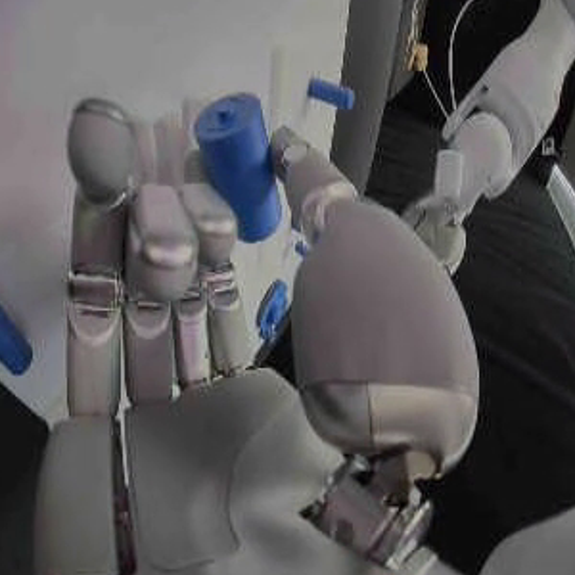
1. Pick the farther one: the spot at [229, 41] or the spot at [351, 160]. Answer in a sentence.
Of the pair the spot at [229, 41] and the spot at [351, 160], the one farther out is the spot at [351, 160].
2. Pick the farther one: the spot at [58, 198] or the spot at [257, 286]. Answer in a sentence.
Of the pair the spot at [58, 198] and the spot at [257, 286], the one farther out is the spot at [257, 286].
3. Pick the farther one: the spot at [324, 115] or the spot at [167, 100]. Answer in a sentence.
Of the pair the spot at [324, 115] and the spot at [167, 100], the one farther out is the spot at [324, 115].
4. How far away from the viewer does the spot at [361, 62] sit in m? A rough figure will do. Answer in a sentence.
Along the camera's viewing axis, the spot at [361, 62] is 0.32 m out.
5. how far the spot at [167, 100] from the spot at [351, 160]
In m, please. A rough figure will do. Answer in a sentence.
Measured point to point, the spot at [167, 100] and the spot at [351, 160] are 0.41 m apart.
